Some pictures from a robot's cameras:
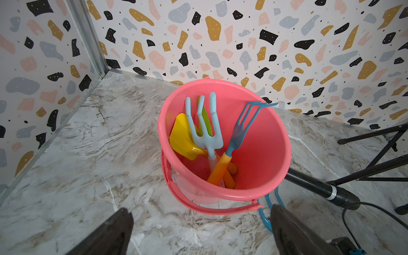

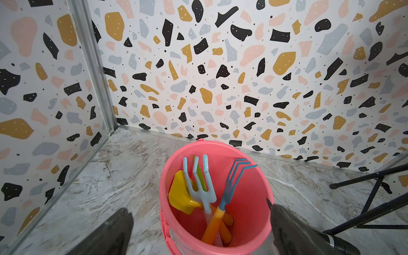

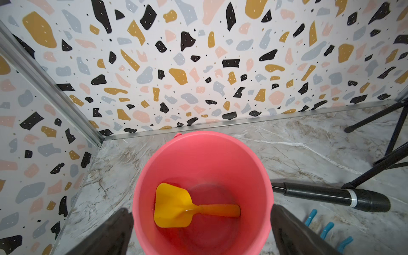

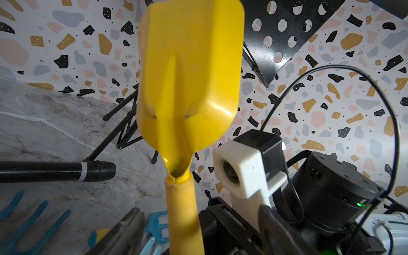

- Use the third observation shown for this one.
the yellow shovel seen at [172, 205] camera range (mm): 278
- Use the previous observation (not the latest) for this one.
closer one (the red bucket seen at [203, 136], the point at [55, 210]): red bucket seen at [203, 136]
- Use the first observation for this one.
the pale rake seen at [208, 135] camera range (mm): 262
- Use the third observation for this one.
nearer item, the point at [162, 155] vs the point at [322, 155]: point at [162, 155]
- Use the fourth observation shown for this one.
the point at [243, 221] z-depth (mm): 133
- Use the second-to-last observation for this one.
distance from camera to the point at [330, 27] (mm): 372
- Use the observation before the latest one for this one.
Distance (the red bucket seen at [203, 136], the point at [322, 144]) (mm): 409
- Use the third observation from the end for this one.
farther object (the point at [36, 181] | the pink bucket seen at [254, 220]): point at [36, 181]
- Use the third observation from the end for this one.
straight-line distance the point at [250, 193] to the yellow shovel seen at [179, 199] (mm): 155
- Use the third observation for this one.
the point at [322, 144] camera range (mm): 447
